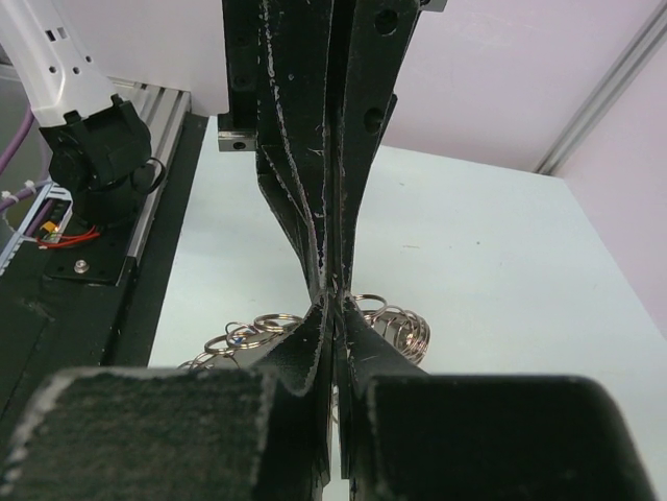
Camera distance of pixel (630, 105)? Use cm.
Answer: 69.2 centimetres
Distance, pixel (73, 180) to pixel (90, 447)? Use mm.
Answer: 450 millimetres
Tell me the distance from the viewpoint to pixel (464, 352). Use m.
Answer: 0.494 metres
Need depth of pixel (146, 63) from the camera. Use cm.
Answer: 66.8 centimetres
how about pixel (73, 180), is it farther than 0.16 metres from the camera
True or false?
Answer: True
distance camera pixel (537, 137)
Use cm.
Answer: 81.4 centimetres
